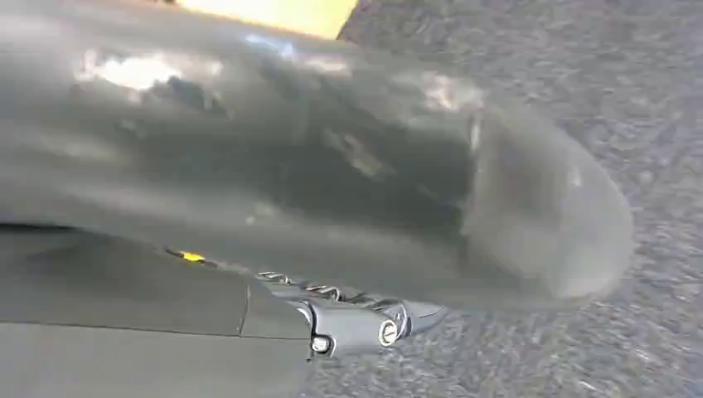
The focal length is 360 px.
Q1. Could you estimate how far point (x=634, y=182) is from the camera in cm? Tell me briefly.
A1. The depth of point (x=634, y=182) is 85.6cm.

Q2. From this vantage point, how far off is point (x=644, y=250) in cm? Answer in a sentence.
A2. The distance between the camera and point (x=644, y=250) comes out to 81.8cm.

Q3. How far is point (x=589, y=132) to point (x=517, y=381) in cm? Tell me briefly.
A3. Point (x=517, y=381) lies at a distance from point (x=589, y=132) of about 65.1cm.

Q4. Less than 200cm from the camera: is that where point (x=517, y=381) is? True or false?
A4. true

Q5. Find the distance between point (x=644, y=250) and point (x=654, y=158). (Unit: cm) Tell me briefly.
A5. From point (x=644, y=250) to point (x=654, y=158) it is 22.3cm.

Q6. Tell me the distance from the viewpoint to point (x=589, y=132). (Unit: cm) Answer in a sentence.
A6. The distance between the camera and point (x=589, y=132) comes out to 91.9cm.

